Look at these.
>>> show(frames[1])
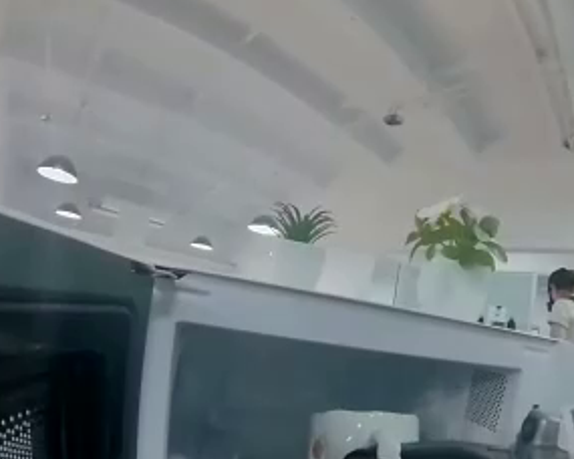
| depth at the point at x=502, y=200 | 3.2 metres. |
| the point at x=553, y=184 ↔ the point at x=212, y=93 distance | 4.3 metres. |
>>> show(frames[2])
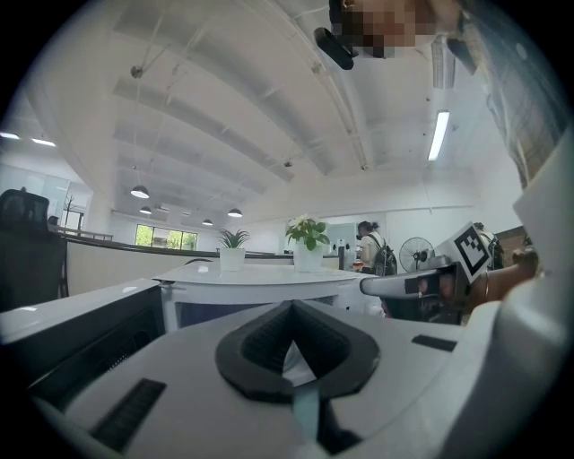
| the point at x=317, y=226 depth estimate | 0.3 metres. |
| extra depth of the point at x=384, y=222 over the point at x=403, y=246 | 0.7 metres. |
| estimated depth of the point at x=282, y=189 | 4.7 metres. |
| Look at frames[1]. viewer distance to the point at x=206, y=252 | 6.0 metres. |
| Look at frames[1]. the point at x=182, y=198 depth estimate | 5.9 metres. |
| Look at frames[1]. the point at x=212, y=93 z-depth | 3.9 metres. |
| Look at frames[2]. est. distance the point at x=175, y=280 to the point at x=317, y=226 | 0.3 metres. |
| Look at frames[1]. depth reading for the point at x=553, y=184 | 2.8 metres. |
